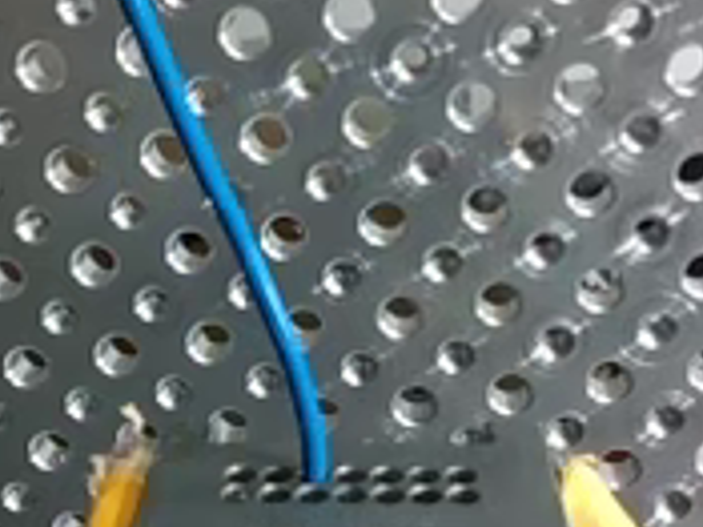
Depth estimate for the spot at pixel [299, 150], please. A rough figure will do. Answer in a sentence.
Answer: The spot at pixel [299, 150] is at a depth of 24 centimeters.
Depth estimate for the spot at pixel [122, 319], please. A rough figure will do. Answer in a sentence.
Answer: The spot at pixel [122, 319] is at a depth of 25 centimeters.
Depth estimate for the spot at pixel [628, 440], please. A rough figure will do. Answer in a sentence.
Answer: The spot at pixel [628, 440] is at a depth of 25 centimeters.
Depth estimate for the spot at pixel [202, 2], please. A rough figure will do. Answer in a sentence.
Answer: The spot at pixel [202, 2] is at a depth of 23 centimeters.
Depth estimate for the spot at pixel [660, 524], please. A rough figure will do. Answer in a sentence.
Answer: The spot at pixel [660, 524] is at a depth of 26 centimeters.
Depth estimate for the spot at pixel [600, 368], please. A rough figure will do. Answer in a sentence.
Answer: The spot at pixel [600, 368] is at a depth of 25 centimeters.
